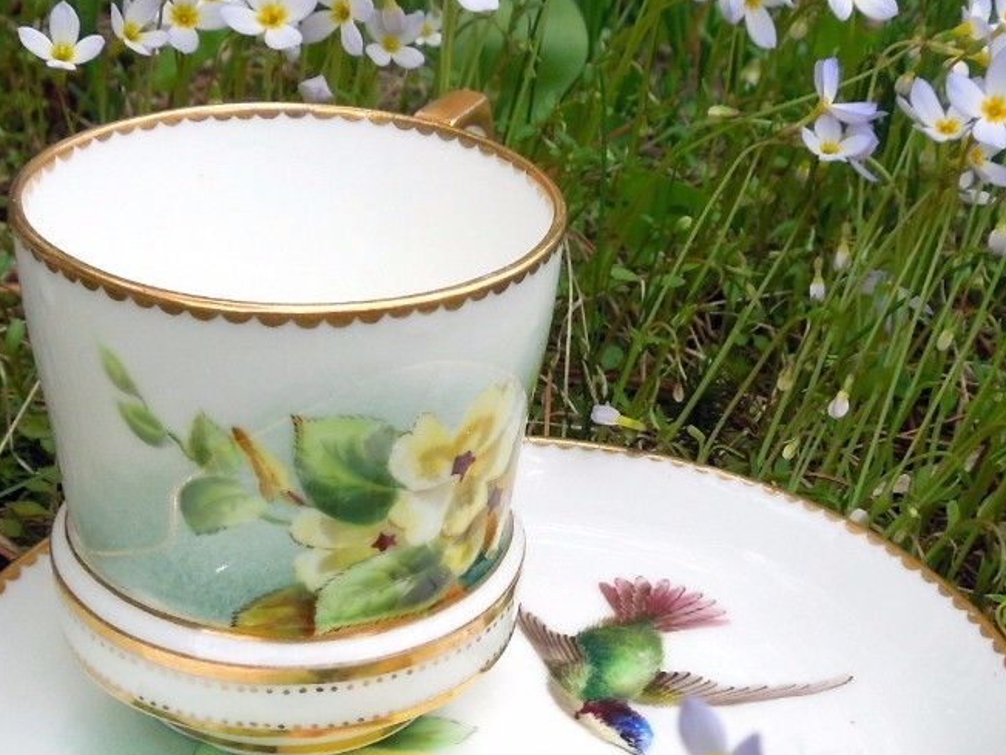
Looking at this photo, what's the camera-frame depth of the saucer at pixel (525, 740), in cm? About 26.8 cm from the camera.
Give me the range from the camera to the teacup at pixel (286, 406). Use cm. Around 23.4 cm.
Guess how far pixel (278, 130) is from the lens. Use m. Looks like 0.287 m.
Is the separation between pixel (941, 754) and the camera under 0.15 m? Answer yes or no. No
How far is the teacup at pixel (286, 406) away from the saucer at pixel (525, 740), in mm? It comes to 54 mm.
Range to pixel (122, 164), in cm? It's about 27.7 cm away.
